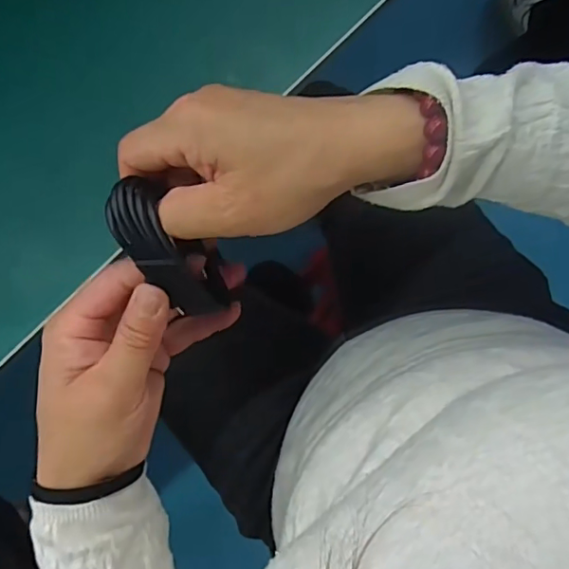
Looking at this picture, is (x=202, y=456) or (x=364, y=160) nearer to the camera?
(x=364, y=160)

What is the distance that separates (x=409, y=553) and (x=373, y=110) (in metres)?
0.165

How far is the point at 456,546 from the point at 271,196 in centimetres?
14.1

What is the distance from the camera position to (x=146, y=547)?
0.284 m

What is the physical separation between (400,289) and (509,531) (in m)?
0.356

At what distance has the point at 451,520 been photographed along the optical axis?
16.6 centimetres

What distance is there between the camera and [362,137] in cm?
21.6

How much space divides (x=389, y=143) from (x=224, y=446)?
32.6cm

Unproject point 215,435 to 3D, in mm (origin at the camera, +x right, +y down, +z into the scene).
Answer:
(-60, 132, 460)

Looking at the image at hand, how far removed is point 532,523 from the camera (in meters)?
0.155

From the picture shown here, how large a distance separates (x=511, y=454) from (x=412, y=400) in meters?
0.118

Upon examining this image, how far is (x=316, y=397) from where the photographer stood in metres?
0.395

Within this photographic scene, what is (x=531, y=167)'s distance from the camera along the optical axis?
0.742 feet

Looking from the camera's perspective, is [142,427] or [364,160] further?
[142,427]

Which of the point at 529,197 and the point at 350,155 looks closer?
the point at 350,155

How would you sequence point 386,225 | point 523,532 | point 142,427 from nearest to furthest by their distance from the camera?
point 523,532, point 142,427, point 386,225

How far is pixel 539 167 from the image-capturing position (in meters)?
0.226

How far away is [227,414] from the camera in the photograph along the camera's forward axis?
0.457 m

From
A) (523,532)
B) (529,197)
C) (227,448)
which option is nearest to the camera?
(523,532)

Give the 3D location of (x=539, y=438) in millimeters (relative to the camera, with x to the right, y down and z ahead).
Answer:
(80, 49, 167)

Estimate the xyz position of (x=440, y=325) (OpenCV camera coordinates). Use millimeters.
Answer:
(113, 30, 383)

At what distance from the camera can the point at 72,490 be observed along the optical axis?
0.254m
